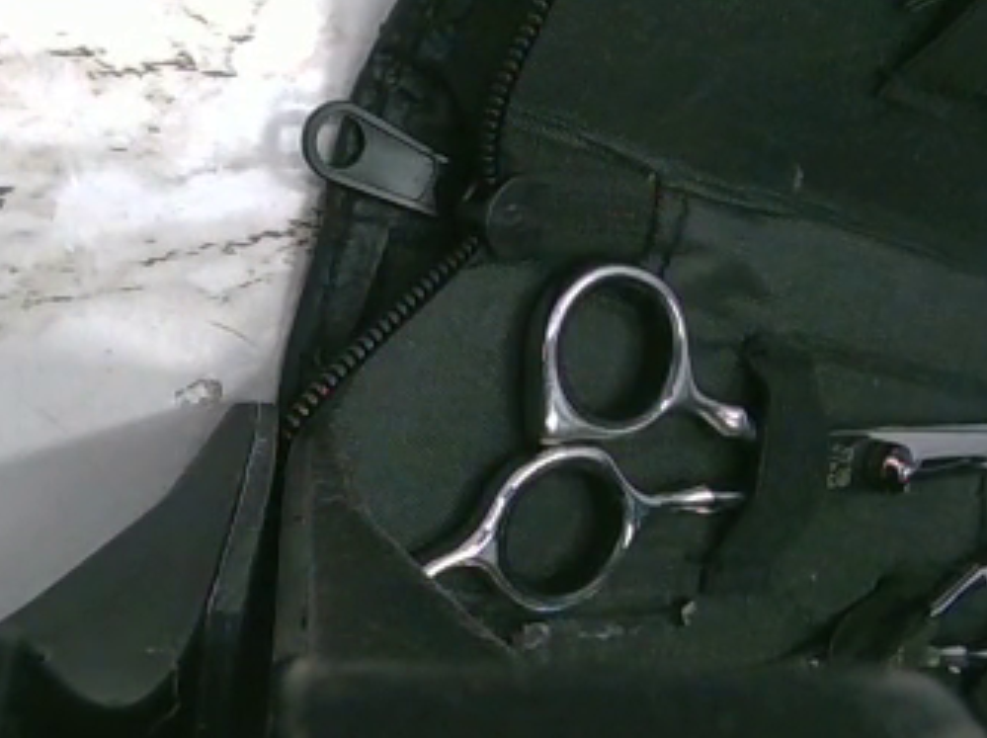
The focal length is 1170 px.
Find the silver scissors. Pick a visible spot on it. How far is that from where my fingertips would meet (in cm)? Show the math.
Where the fingertips would meet: pixel (275, 454), depth ≈ 14.9 cm
Silver scissors: pixel (576, 440), depth ≈ 17.1 cm
Forward = object depth − fingertip depth = 17.1 − 14.9 = 2.2 cm
Right of the fingertips ≈ 4.3 cm
Down from the fingertips ≈ 0.1 cm
Distance = √(forward² + right² + down²) = √(2.2² + 4.3² + 0.1²) = 4.8 cm
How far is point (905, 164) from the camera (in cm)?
19.4
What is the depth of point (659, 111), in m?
0.167
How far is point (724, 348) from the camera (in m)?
0.184
